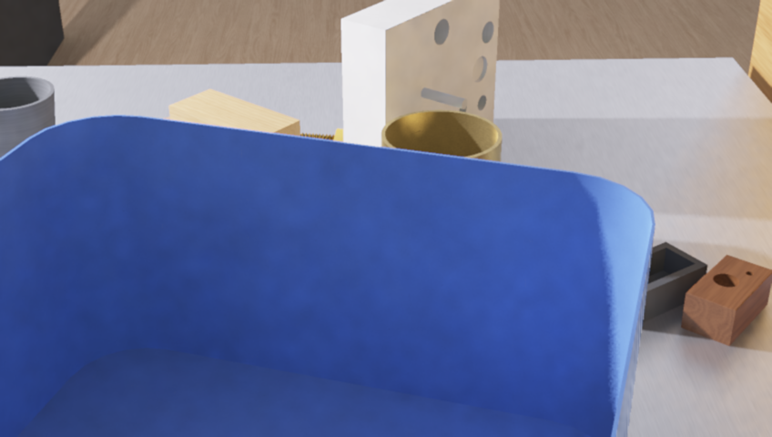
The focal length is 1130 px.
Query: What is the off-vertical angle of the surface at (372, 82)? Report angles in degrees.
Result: approximately 0°
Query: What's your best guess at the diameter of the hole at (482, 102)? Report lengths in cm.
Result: approximately 1.5 cm
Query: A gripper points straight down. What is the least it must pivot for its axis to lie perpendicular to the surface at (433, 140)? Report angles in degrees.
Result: approximately 90°
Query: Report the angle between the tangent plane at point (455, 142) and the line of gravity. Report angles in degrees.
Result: approximately 0°
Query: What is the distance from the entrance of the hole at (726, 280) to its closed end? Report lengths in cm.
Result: approximately 0.8 cm
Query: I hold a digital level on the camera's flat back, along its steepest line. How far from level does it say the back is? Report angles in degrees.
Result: approximately 61°
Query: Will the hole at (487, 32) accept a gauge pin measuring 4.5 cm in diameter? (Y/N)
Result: N
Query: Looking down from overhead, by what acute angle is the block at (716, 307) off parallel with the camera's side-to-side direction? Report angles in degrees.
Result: approximately 51°
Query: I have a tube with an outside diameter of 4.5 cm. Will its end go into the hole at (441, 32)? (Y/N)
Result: N
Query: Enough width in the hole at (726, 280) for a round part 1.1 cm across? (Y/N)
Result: Y
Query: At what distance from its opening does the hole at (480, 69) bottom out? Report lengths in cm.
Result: approximately 0.4 cm
